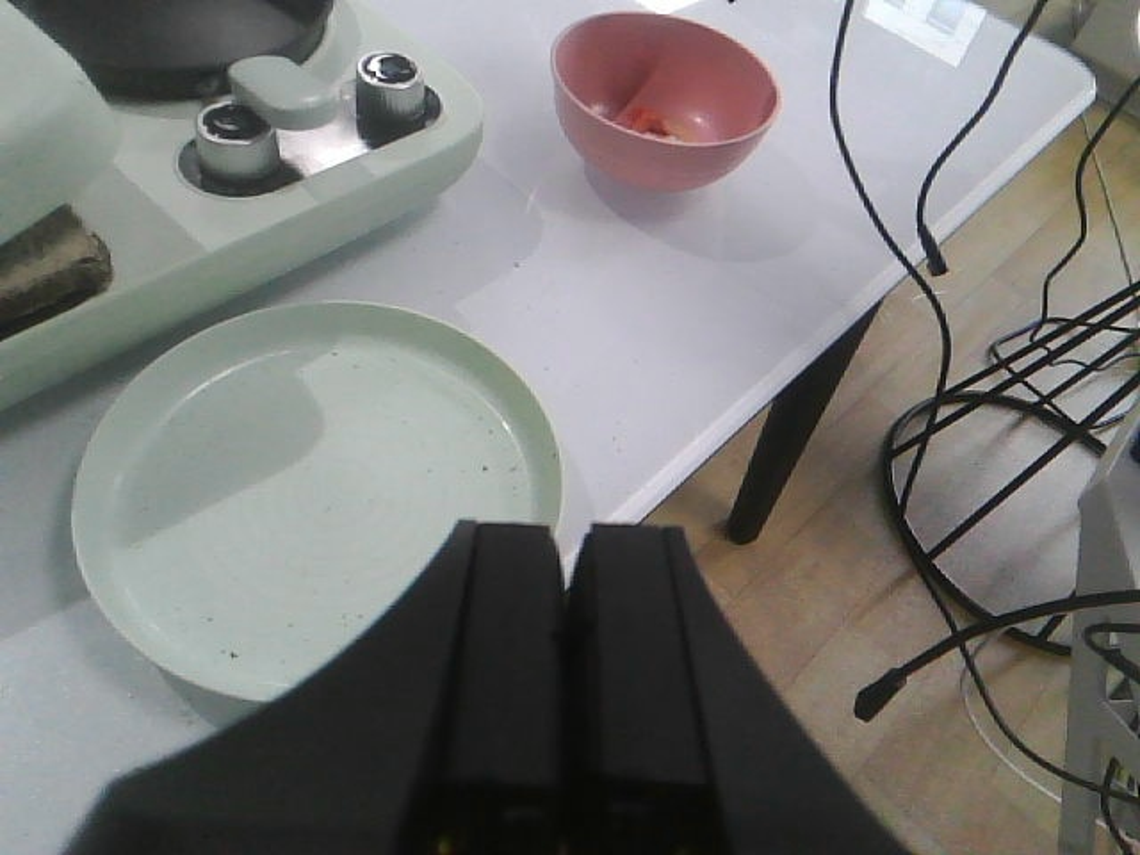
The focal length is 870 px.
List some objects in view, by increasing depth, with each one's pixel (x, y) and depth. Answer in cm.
- light green plate: [269, 485], 35.9 cm
- toy kitchen stove: [168, 161], 39.0 cm
- pink bowl: [651, 100], 56.0 cm

